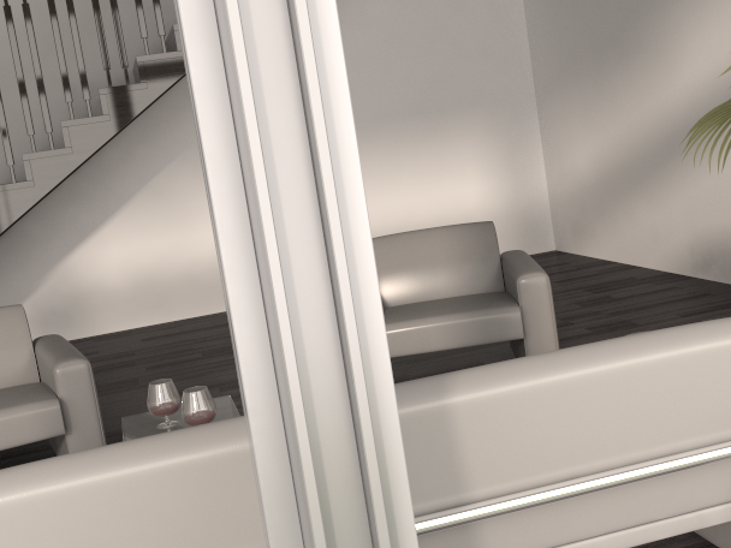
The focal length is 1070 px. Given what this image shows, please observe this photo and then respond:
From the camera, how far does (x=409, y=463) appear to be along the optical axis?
226 cm

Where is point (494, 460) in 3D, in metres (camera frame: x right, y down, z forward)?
(0.28, 0.41, 2.31)

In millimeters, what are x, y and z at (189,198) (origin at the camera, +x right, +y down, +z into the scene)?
(-1356, -580, 8244)

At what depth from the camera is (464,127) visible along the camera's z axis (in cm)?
869

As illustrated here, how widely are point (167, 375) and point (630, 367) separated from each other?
14.3 ft

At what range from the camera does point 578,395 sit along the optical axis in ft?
7.57

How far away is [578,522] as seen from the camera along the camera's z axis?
8.04 ft

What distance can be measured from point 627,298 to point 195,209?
3.48 metres

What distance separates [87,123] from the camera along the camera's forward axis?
278 inches

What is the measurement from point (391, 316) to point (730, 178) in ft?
8.57

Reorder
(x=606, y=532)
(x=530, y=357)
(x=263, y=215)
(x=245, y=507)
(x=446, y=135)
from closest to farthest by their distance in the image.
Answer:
1. (x=263, y=215)
2. (x=245, y=507)
3. (x=530, y=357)
4. (x=606, y=532)
5. (x=446, y=135)

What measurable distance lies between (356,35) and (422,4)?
23.8 inches

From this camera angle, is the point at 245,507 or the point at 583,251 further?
the point at 583,251

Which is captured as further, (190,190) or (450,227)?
(190,190)

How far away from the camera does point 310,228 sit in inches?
64.3

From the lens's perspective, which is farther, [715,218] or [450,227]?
[715,218]

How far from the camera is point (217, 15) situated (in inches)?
64.6

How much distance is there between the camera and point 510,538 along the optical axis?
2415 mm

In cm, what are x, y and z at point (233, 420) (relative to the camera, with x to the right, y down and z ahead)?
(-27, 30, 219)

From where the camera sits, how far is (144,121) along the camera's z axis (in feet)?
26.6

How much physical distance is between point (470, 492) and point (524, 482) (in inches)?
5.1

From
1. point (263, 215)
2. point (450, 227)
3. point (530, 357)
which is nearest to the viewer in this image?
point (263, 215)

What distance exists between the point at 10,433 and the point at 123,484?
85.3 inches
